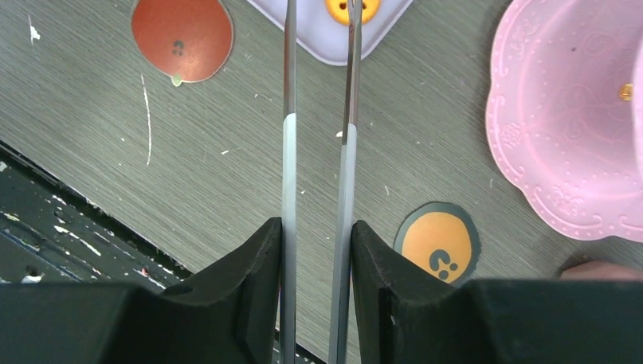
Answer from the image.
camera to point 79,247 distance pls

12.9 in

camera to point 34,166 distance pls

12.5 in

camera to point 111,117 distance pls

12.1 in

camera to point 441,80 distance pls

11.7 in

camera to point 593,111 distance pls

11.7 in

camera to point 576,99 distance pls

11.6 in

